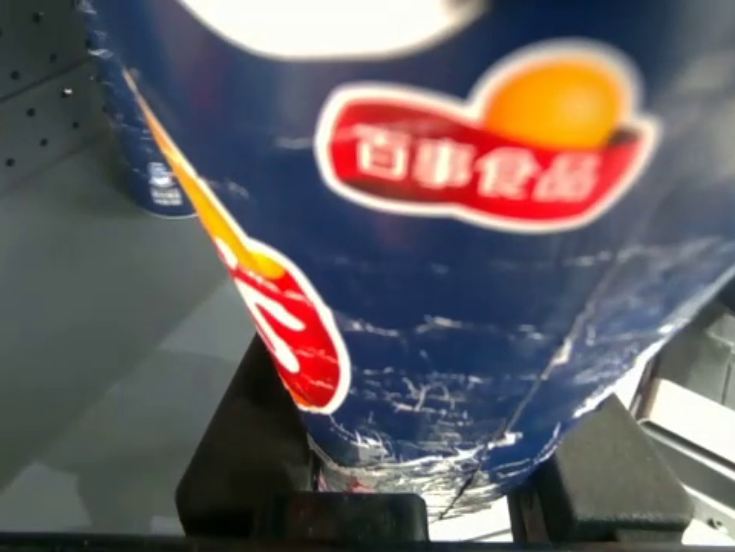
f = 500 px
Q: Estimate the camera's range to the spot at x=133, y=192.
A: 314 millimeters.
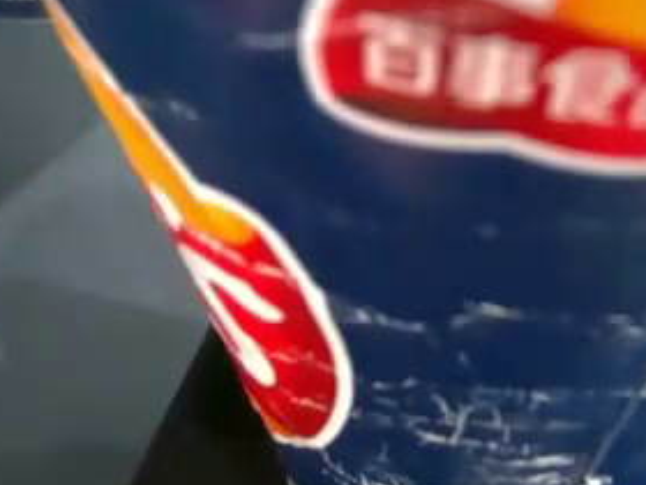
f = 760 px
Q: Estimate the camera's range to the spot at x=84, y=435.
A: 232 millimeters.
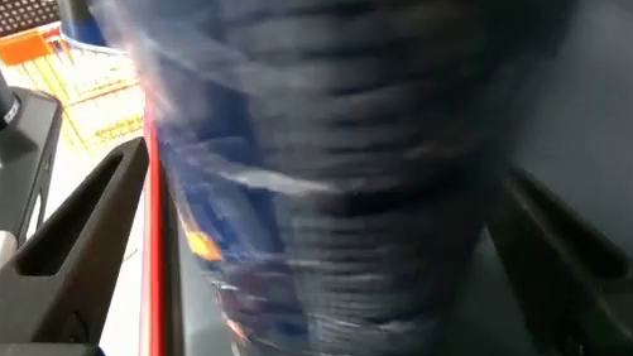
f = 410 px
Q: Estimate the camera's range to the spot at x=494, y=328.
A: 170 millimeters.
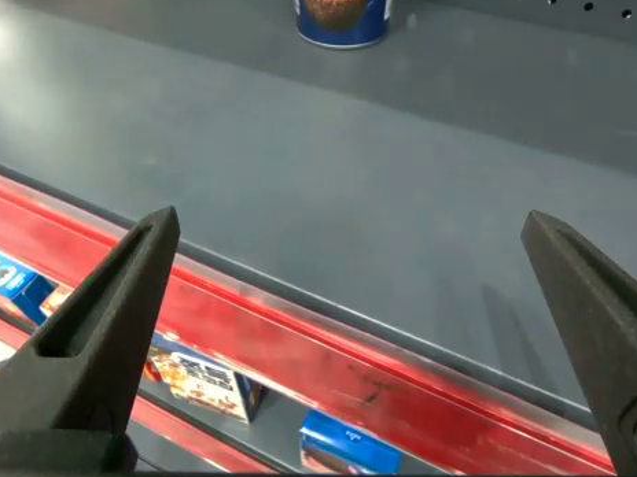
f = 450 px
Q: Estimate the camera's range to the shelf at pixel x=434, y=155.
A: 240 millimeters.
